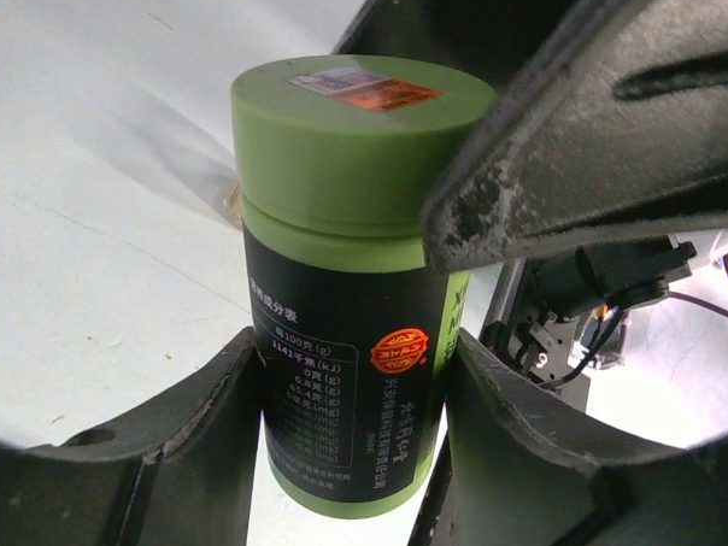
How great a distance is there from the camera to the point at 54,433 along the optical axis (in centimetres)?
29.9

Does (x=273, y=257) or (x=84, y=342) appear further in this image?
(x=84, y=342)

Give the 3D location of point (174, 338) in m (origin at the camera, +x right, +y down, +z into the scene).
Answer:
(-0.128, 0.044, 0.350)

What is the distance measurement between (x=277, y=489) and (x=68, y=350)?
160 mm

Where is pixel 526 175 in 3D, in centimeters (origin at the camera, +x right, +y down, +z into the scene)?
(2.2, -1.3, 7.1)

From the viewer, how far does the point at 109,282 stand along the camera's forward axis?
1.133 ft

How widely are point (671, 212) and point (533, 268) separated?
456 millimetres

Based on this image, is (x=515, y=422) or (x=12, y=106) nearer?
(x=515, y=422)

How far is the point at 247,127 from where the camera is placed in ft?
0.281

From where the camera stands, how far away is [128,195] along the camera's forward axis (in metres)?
0.374

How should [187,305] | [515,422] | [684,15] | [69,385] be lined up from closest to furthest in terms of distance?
[684,15] → [515,422] → [69,385] → [187,305]

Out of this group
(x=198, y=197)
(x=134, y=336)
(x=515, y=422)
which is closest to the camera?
(x=515, y=422)

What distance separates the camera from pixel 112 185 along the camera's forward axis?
14.65 inches

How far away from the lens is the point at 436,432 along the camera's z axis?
0.444 feet

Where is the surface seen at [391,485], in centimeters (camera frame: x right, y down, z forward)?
(0.7, 5.4, 13.1)

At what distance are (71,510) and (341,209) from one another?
0.175 feet

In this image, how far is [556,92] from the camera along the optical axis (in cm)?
6.6

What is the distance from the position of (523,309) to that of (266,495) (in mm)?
290

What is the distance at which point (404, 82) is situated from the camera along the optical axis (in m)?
0.098

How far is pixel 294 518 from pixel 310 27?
454mm

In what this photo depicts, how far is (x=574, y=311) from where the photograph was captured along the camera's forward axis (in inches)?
19.41

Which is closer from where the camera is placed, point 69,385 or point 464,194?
point 464,194

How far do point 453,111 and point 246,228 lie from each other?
4.4cm
